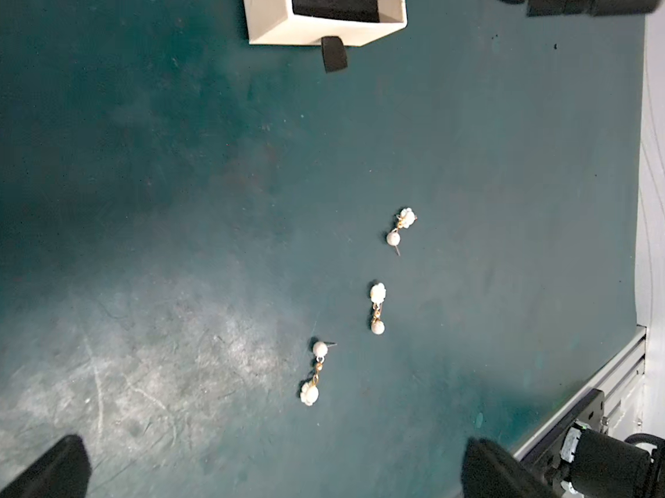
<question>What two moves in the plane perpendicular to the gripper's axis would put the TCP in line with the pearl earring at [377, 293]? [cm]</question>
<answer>6.0 cm to the right, then 4.4 cm down</answer>
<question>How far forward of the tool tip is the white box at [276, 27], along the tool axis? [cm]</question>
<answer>about 12.1 cm</answer>
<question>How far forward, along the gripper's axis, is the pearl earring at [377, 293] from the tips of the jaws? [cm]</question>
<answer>about 13.8 cm</answer>
